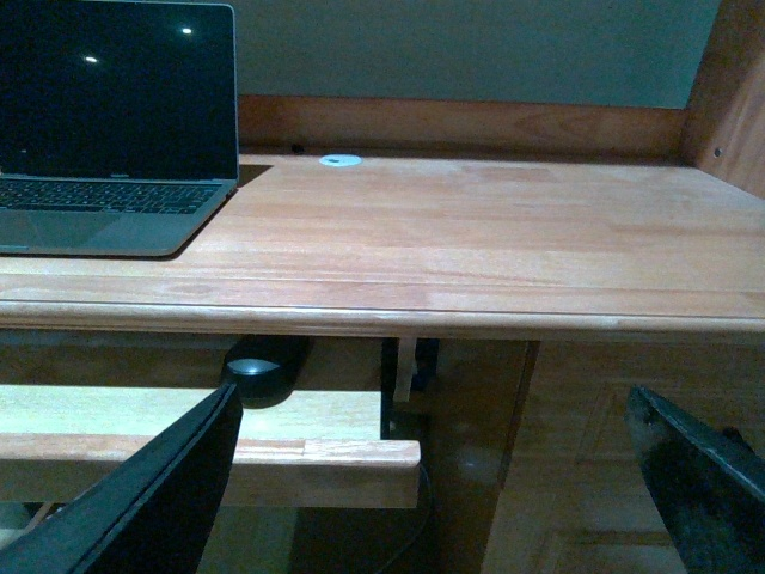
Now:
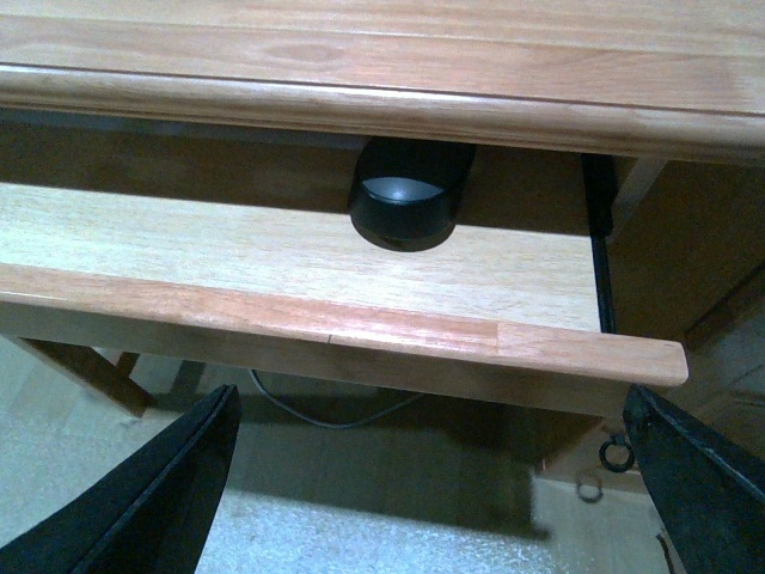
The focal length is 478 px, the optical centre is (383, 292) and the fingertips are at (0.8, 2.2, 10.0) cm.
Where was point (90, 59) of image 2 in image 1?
[55, 295]
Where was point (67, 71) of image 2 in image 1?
[38, 302]
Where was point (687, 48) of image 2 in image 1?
[406, 280]
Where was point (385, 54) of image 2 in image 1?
[240, 288]
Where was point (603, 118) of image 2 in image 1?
[357, 316]
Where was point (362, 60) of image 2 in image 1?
[225, 292]
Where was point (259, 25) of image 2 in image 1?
[167, 275]
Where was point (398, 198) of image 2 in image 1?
[250, 371]
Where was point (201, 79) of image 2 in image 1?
[126, 304]
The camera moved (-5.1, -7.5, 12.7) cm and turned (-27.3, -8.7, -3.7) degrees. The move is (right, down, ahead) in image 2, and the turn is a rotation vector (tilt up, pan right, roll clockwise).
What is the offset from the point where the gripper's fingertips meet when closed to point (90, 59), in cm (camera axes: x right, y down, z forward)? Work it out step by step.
Same point in image 1: (55, 295)
Lens distortion: small
With the camera's turn undone = (55, 295) rotated by (27.3, 8.7, 3.7) degrees = (128, 39)
Shift in x = 128 - 90 = 38 px
Pixels from centre = 128 - 383 = -255 px
Depth = (focal length * move right - pixels from centre * move ahead) / shift = (478 * (-5.1) - (-255) * 12.7) / 38 = (-2437.8 - (-3238.5)) / 38 = 800.7 / 38 = 21.1 cm
Right of the camera ~ -13.1 cm
Down from the camera ~ -10.5 cm
From the fingertips = (right, down, depth) - fingertips = (-13.1, -10.5, 21.1) - (0.8, 2.2, 10.0) = (-13.9, -12.7, 11.1) cm
Is that point where the fingertips would close? no
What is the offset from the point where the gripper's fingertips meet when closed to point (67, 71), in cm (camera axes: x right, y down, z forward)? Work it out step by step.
Same point in image 1: (38, 302)
Lens distortion: small
With the camera's turn undone = (38, 302) rotated by (27.3, 8.7, 3.7) degrees = (114, 47)
Shift in x = 114 - 67 = 47 px
Pixels from centre = 114 - 383 = -269 px
Depth = (focal length * move right - pixels from centre * move ahead) / shift = (478 * (-5.1) - (-269) * 12.7) / 47 = (-2437.8 - (-3416.3)) / 47 = 978.5 / 47 = 20.8 cm
Right of the camera ~ -13.9 cm
Down from the camera ~ -9.8 cm
From the fingertips = (right, down, depth) - fingertips = (-13.9, -9.8, 20.8) - (0.8, 2.2, 10.0) = (-14.7, -12.0, 10.8) cm
Is that point where the fingertips would close? no
